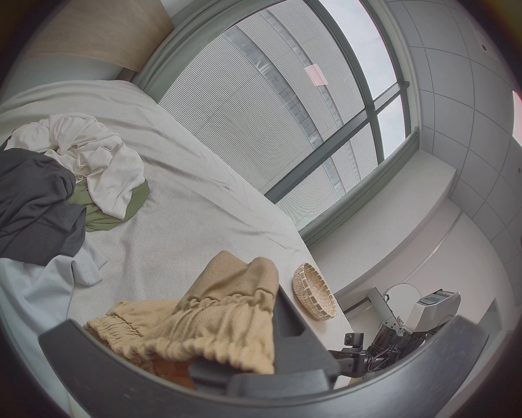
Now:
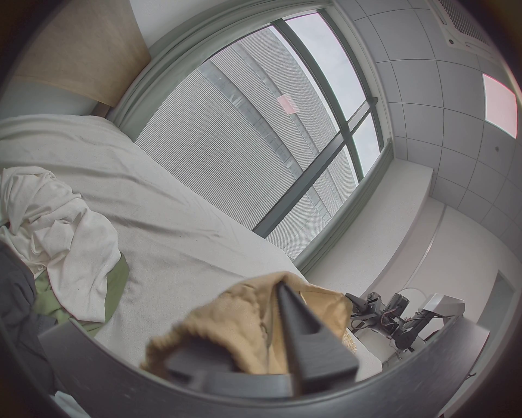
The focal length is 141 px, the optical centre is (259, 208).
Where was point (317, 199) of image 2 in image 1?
[333, 172]
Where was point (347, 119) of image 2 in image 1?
[374, 98]
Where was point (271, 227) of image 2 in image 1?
[282, 193]
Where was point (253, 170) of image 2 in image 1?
[271, 135]
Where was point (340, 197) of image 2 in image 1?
[359, 174]
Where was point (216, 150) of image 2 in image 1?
[235, 113]
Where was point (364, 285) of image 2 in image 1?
[364, 268]
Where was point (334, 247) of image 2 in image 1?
[343, 225]
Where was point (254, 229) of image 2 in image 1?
[265, 193]
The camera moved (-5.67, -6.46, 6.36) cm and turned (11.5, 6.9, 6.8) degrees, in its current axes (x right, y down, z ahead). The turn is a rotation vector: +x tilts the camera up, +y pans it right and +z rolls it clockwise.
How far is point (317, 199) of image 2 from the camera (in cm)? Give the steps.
In image 1: (333, 172)
Lens distortion: too large to triangulate
Estimated depth ≈ 155.1 cm
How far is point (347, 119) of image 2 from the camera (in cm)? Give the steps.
In image 1: (374, 98)
Lens distortion: too large to triangulate
Estimated depth ≈ 143.0 cm
